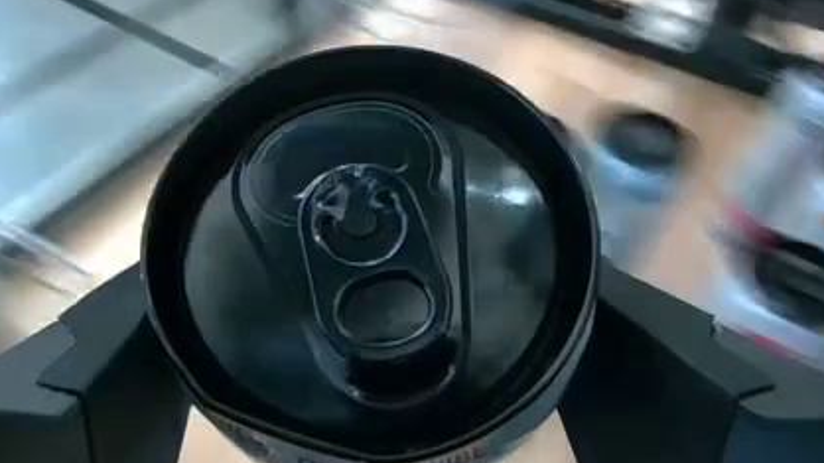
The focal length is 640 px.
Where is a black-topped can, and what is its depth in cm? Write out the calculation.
Position in the image: (373, 233)
Edge pixels: (178, 366), (576, 167)
Size in pixels = sqrt((576 - 178)**2 + (366 - 167)**2) = 445 px
Real size ~ 5.6 cm
Depth = focal length * real size / size in pixels = 640 * 5.6 / 445 = 8.1 cm
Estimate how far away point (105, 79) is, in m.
2.122
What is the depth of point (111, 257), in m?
0.484
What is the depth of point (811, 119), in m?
0.398
